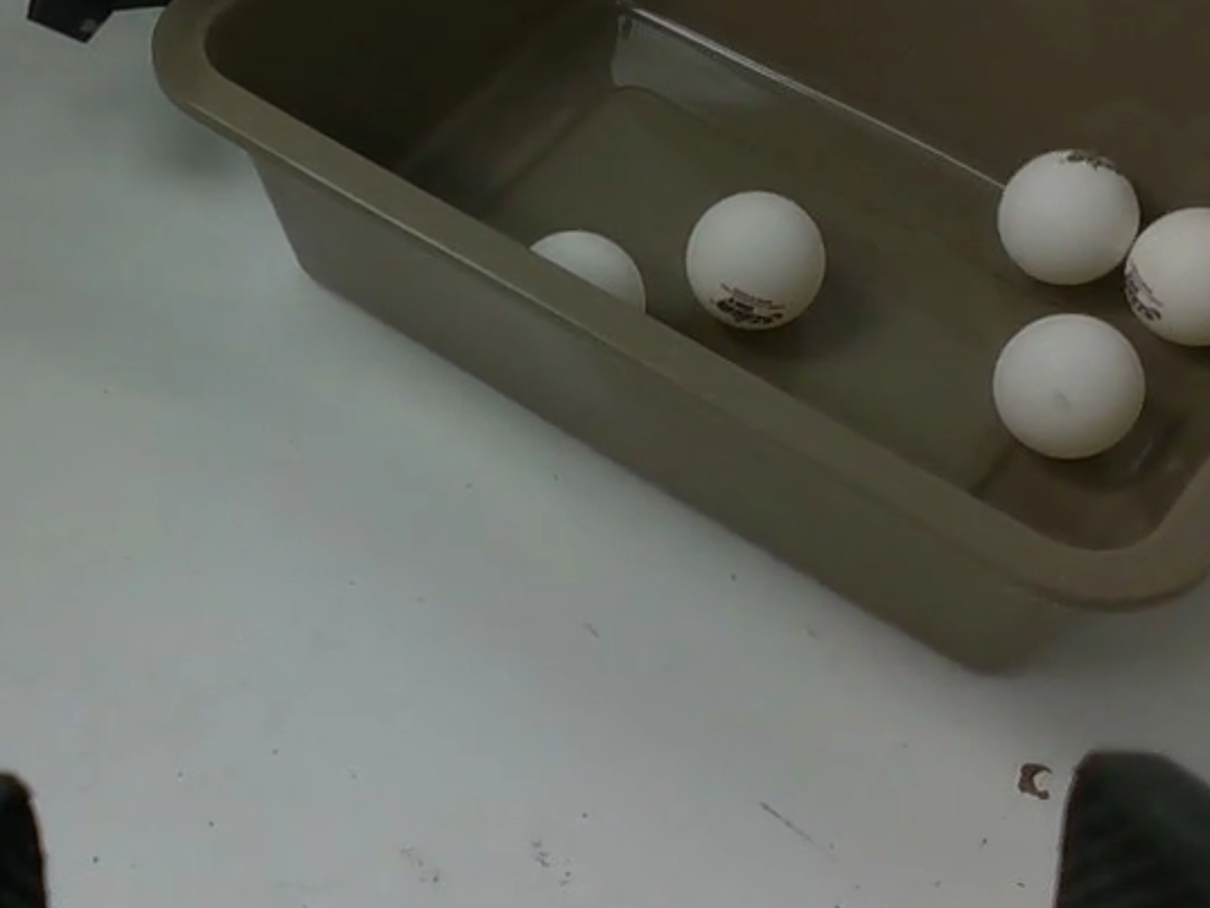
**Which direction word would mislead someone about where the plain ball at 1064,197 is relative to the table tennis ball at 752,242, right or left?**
Left

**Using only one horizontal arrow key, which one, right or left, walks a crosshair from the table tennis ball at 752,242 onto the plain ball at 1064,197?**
Right

